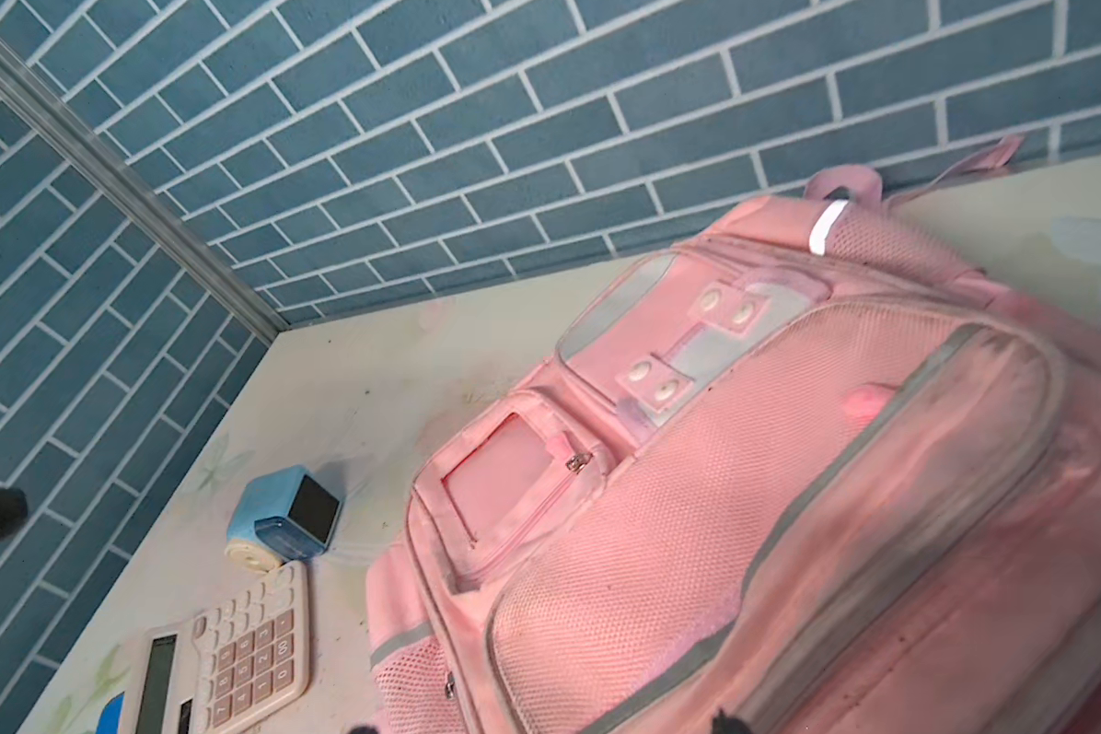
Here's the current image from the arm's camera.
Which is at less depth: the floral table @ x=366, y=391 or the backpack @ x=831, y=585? The closer one is the backpack.
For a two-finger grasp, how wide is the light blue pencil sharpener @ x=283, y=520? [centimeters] It's about 8.5 centimeters across.
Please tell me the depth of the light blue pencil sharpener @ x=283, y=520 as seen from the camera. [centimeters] 51.7 centimeters from the camera.
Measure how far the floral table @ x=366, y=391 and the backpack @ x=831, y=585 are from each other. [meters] Looks like 0.550 meters.
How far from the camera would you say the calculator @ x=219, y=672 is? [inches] Around 19.1 inches.
